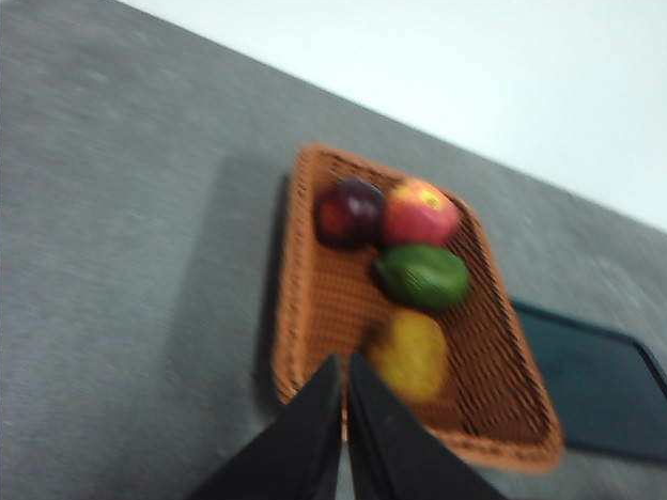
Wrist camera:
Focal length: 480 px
1. Is the camera more than 28 inches away from point x=474, y=432? Answer yes or no.
No
2. Which object has the greater depth, point x=11, y=134 or point x=471, y=26?
Point x=471, y=26 is the more distant one.
3. Depth ordering question: point x=146, y=317 in front of point x=437, y=110 relative to the camera? Answer yes or no.
Yes
